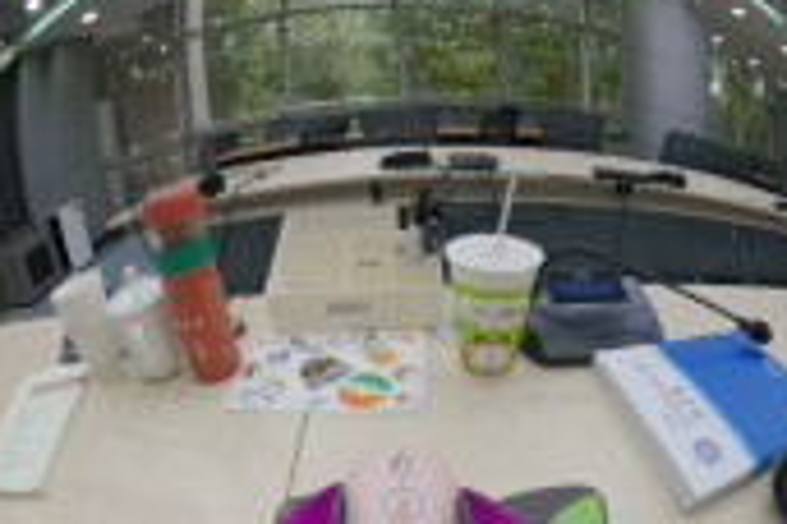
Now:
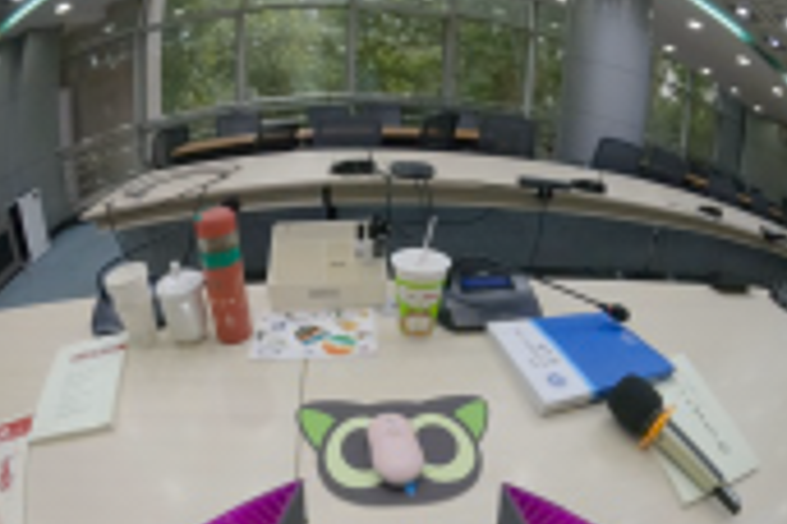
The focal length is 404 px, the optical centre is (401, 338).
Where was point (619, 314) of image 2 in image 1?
[760, 334]
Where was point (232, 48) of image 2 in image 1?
[280, 57]
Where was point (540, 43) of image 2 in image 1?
[592, 41]
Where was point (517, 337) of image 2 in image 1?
[642, 375]
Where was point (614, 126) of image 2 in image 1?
[677, 119]
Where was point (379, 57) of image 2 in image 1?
[432, 64]
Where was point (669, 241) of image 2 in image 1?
[748, 242]
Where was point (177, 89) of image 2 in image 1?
[228, 102]
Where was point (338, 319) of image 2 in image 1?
[368, 347]
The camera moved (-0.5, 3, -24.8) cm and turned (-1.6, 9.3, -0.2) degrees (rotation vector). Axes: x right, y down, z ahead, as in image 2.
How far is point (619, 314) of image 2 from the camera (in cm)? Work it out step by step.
Same point in image 1: (760, 334)
Lens distortion: too large to triangulate
Estimated depth: about 67.9 cm
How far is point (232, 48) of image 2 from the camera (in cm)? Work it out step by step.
Same point in image 1: (280, 57)
Lens distortion: too large to triangulate
Estimated depth: about 372.9 cm
